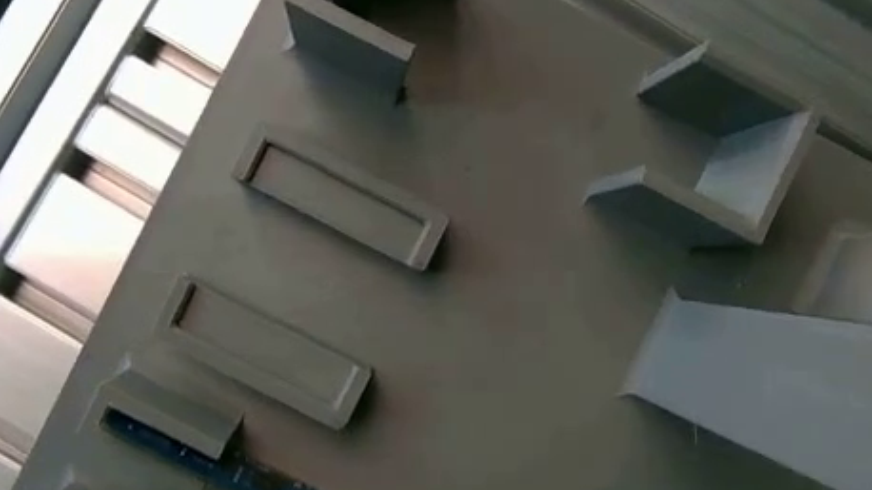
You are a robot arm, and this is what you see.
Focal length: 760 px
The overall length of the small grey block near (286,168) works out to 0.06 m.
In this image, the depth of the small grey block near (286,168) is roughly 0.20 m.
